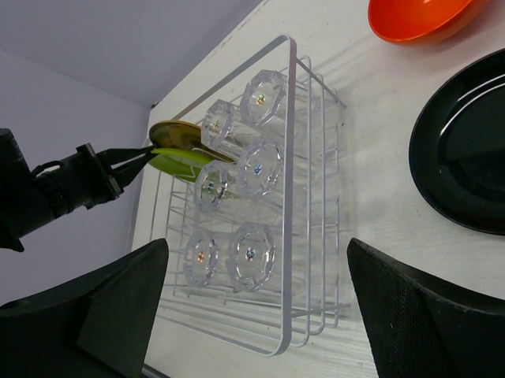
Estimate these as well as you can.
Operator: How far ahead, along the approach direction, is the black plate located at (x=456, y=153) from the gripper fingers?
Robot: Approx. 116 mm.
Operator: How far off is the dish rack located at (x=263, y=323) from the hand's fingertips?
Robot: Approx. 296 mm.
Operator: Tell me whether the black plate is left or right of the end effector.
Robot: Right.
